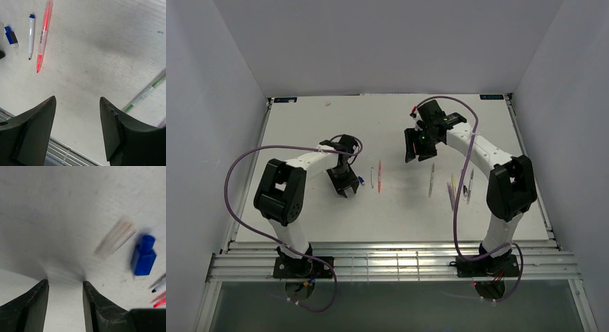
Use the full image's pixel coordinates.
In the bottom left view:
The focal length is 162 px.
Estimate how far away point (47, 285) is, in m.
0.15
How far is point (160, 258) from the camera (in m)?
0.13
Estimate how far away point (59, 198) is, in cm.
9.6
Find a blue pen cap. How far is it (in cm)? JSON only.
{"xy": [143, 255], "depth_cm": 11.4}
